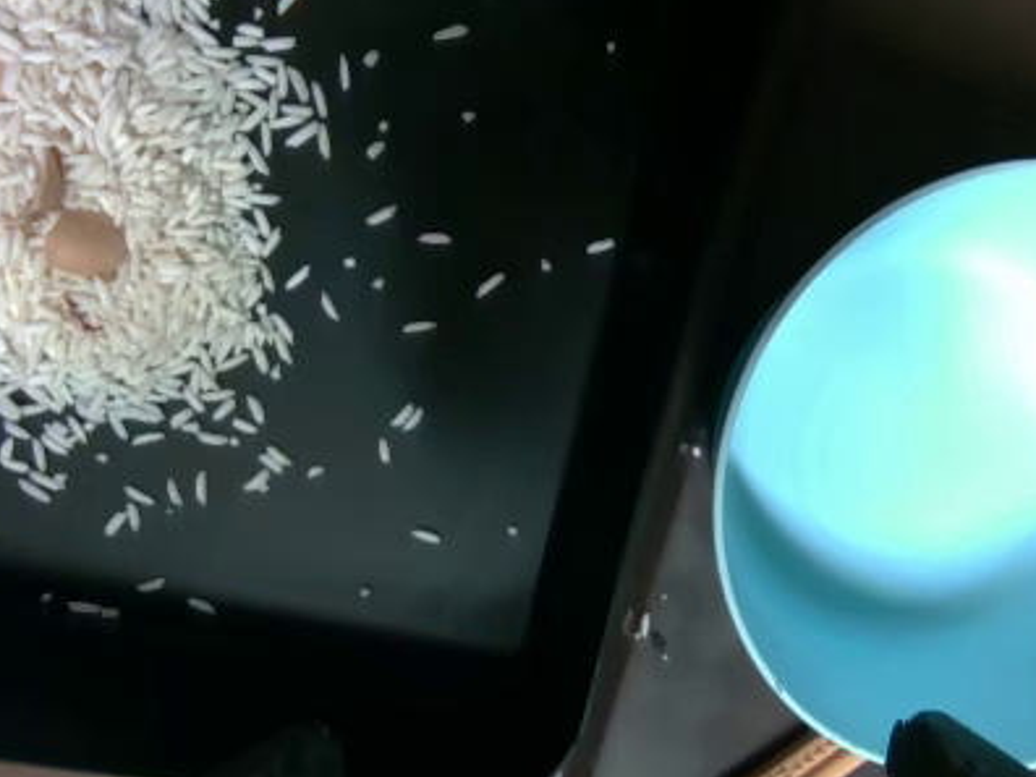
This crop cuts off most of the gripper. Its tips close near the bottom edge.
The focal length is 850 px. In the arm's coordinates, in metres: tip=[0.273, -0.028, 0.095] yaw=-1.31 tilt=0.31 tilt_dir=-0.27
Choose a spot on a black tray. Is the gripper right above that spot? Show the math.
Black tray: pixel (425, 644)
Where the gripper would land: (532, 520)
Gap right in the image ≈ -0.025 m
Gap up in the image ≈ -0.029 m
Image right, in the arm's axes = (cos(yaw), sin(yaw)) = (cos(-1.31), sin(-1.31)) = (0.258, -0.966)
Image up, in the arm's axes = (-sin(yaw), cos(yaw)) = (0.966, 0.258)
Move = gap right × image right + gap up × image up = -0.025 × (0.258, -0.966) + (-0.029) × (0.966, 0.258) = (-0.034, 0.017) m
New position = tip + move = (0.273, -0.028) + (-0.034, 0.017) = (0.239, -0.011) m
Length of the move = √((-0.034)² + 0.017²) = 0.038 m
Lined up (within 0.02 m)? 0.038 ≥ 0.02, so no
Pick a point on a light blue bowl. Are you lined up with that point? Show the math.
Light blue bowl: pixel (1011, 459)
Where the gripper would land: (532, 520)
Gap right in the image ≈ 0.117 m
Gap up in the image ≈ 0.014 m
Image right, in the arm's axes = (cos(yaw), sin(yaw)) = (cos(-1.31), sin(-1.31)) = (0.258, -0.966)
Image up, in the arm's axes = (-sin(yaw), cos(yaw)) = (0.966, 0.258)
Move = gap right × image right + gap up × image up = 0.117 × (0.258, -0.966) + 0.014 × (0.966, 0.258) = (0.044, -0.109) m
New position = tip + move = (0.273, -0.028) + (0.044, -0.109) = (0.317, -0.137) m
Length of the move = √(0.044² + (-0.109)²) = 0.118 m
Lined up (within 0.02 m)? 0.118 ≥ 0.02, so no
